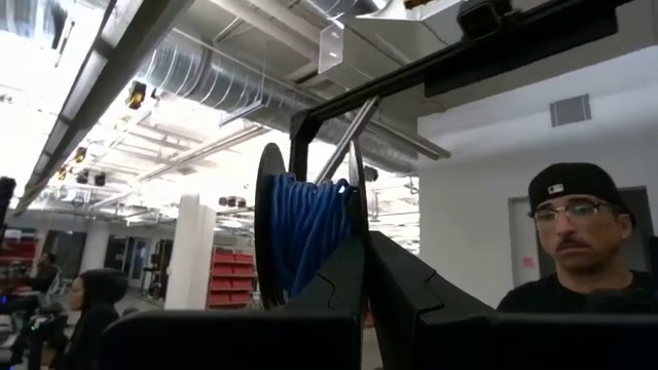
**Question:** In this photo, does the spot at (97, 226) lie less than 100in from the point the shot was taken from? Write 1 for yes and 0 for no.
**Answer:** 0

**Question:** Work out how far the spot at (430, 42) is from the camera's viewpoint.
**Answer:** 1809mm.

